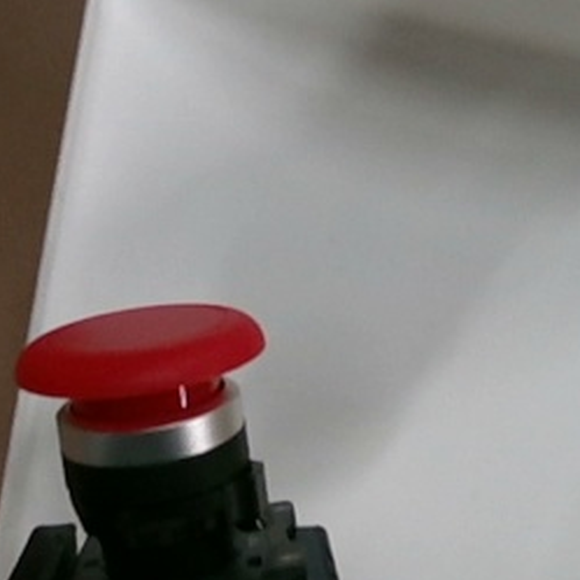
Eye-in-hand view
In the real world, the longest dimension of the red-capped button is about 0.036 m.
